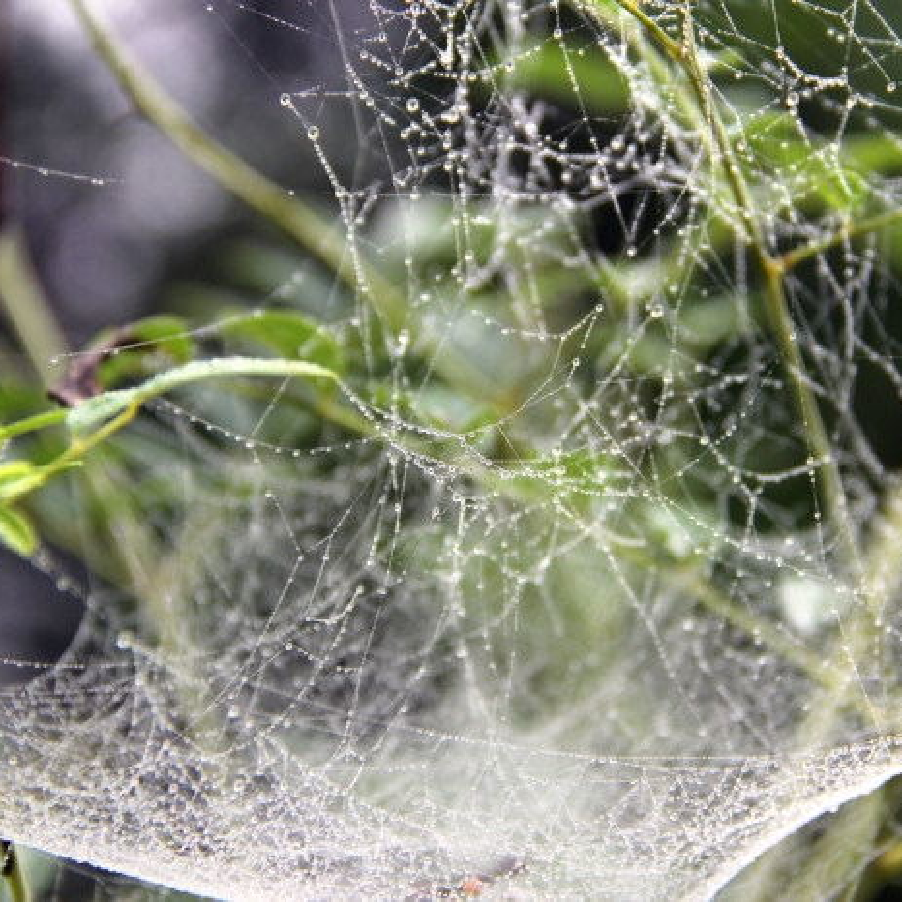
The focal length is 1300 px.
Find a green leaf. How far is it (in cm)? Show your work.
Position in the image: (184, 378)
Edges: (66, 417), (331, 370)
Span in the image = √((331 - 66)² + (417 - 370)²) = 269 px
True span ≈ 4.0 cm
Depth = focal length × true span / span in the image = 1300 × 4.0 / 269 = 19.3 cm
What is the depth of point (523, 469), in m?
0.304
